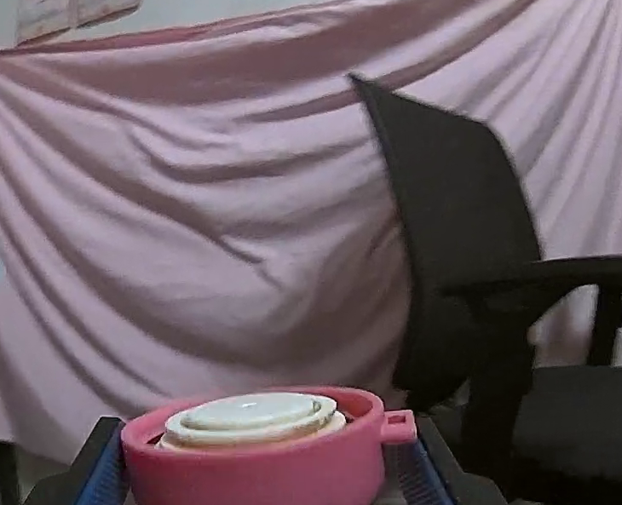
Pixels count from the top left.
- line length the hanging pink sheet near <179, 199> to the point at <290, 157> (mm): 247
- lens-to-round pink lid-like container near <256, 484> distance (mm): 88
- camera depth of the hanging pink sheet near <179, 199> (mm): 1063
- the black office chair near <520, 361> camera depth (mm): 469
